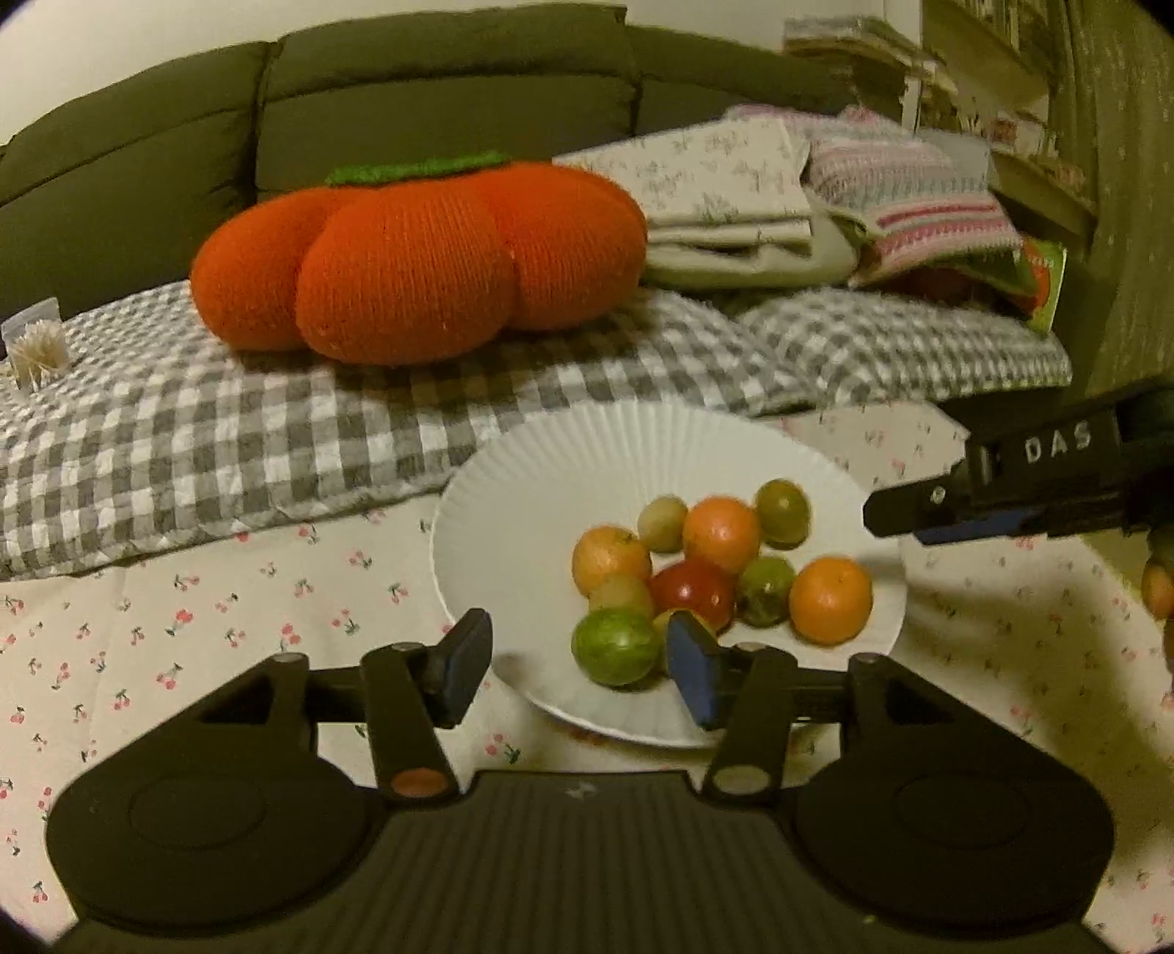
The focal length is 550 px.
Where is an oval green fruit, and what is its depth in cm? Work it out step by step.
Location: (613, 643)
Edges: (581, 669), (651, 622)
Size in pixels = sqrt((651 - 581)**2 + (669 - 622)**2) = 84 px
Real size ~ 2.9 cm
Depth = focal length * real size / size in pixels = 550 * 2.9 / 84 = 19.0 cm
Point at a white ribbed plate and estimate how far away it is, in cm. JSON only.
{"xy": [569, 472], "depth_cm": 28.9}
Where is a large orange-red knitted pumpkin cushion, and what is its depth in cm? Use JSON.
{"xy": [405, 273], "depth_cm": 26.3}
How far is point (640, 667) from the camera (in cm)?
17.7
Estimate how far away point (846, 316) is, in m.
0.459
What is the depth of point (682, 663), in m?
0.122
